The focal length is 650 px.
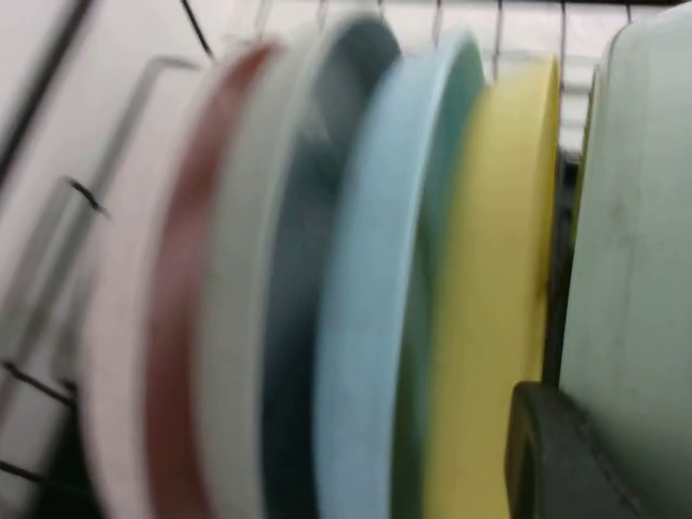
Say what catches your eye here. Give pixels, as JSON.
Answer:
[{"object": "yellow plate", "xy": [508, 304]}, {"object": "turquoise plate", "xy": [378, 304]}]

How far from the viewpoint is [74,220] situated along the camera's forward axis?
37.8cm

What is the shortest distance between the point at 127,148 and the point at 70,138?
0.035 metres

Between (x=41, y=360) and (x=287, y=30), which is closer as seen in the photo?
(x=41, y=360)

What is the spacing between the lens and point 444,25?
0.442 metres

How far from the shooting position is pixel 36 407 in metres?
0.319

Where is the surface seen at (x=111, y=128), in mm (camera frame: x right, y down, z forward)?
(-142, -88, 413)

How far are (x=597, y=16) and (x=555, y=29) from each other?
1.12 inches

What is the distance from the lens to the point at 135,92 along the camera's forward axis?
429mm

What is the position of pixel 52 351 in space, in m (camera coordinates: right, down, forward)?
(-0.145, 0.043, 0.335)

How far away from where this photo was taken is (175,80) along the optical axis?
437 millimetres

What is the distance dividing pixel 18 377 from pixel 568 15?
0.395 metres

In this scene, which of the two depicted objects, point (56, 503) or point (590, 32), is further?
point (590, 32)

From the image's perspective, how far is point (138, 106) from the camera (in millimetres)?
424

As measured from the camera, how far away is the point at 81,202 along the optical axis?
1.261 ft

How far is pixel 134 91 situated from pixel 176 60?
0.039 m

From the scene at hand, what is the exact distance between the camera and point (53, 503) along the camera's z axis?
0.296 meters
